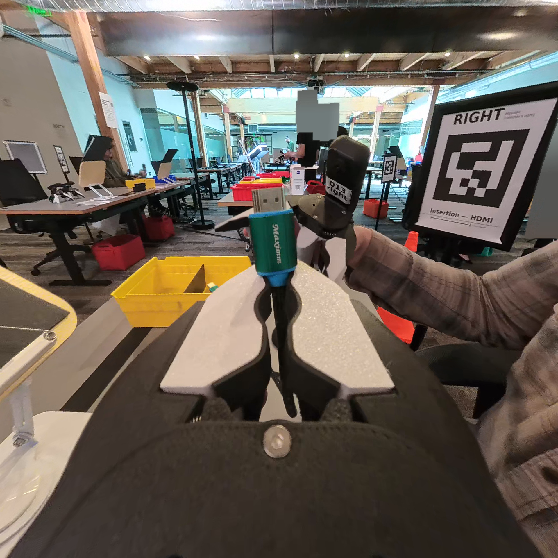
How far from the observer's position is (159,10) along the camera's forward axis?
2.795m

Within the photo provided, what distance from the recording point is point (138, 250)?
8.893ft

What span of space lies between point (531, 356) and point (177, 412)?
1.389 ft

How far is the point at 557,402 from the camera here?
248mm

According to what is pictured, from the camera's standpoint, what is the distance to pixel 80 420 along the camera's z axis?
1.208ft

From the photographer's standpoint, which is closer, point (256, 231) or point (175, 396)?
point (175, 396)

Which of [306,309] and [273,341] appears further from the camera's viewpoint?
[273,341]

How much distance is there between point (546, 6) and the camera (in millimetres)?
3073

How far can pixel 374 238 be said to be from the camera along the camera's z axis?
1.183ft

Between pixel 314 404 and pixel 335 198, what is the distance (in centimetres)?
29.0

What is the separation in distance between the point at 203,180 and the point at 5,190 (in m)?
3.140

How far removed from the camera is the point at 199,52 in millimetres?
3400

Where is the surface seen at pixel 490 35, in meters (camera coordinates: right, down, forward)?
(2.910, -3.363, 3.227)

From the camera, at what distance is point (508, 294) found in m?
0.347

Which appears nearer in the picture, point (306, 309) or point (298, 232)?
point (306, 309)

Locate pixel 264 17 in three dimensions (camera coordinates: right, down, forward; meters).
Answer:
(-0.195, -3.546, 3.168)

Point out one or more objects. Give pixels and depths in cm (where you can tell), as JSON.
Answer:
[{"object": "yellow bin", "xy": [169, 289]}, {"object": "orange cone", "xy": [395, 326]}, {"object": "sign board", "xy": [489, 169], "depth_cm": 52.3}]

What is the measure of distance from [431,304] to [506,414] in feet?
0.527
